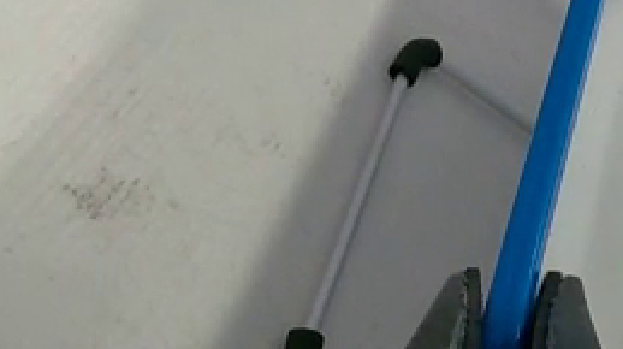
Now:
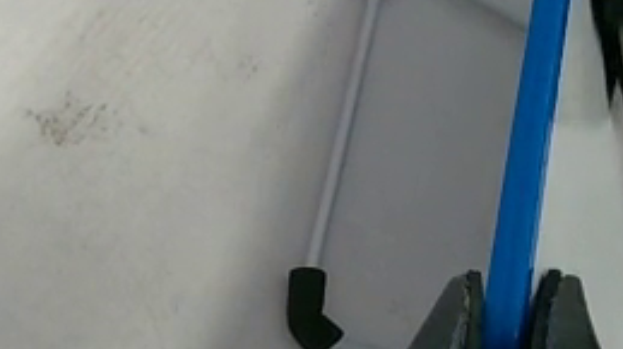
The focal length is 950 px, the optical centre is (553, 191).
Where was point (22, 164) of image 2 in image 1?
[61, 238]
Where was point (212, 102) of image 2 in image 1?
[238, 178]
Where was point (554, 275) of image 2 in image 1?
on the gripper
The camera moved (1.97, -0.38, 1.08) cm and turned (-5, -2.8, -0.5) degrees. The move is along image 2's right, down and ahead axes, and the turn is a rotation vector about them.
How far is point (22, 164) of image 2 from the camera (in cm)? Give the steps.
Match in image 1: (61, 238)
Lens distortion: small
Without the rotation = (61, 238) rotated by (5, 2.8, 0.5) degrees = (119, 151)
Shift in x = 119 - 22 = 97 px
Pixels from centre = 119 - 553 = -434 px
Depth = (focal length * move right - pixels from centre * move ahead) / shift = (950 * 1.97 - (-434) * 1.08) / 97 = (1871.5 - (-468.72)) / 97 = 2340.22 / 97 = 24.1 cm
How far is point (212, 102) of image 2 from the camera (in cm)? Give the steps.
Match in image 1: (238, 178)
Lens distortion: small
Without the rotation = (238, 178) rotated by (5, 2.8, 0.5) degrees = (288, 93)
Shift in x = 288 - 212 = 76 px
Pixels from centre = 288 - 553 = -265 px
Depth = (focal length * move right - pixels from centre * move ahead) / shift = (950 * 1.97 - (-265) * 1.08) / 76 = (1871.5 - (-286.2)) / 76 = 2157.7 / 76 = 28.4 cm
